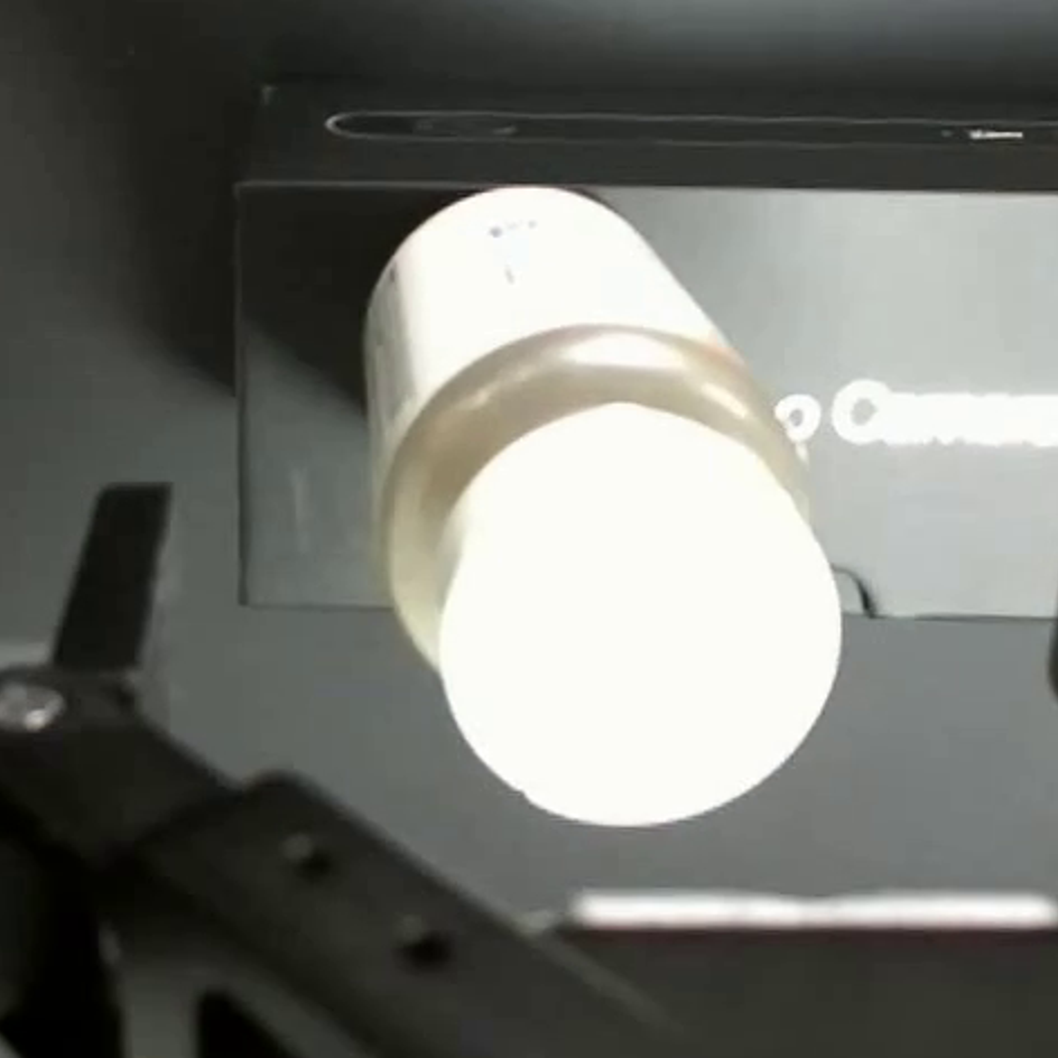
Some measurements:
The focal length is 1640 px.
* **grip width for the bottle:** 49 mm
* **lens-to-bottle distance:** 162 mm
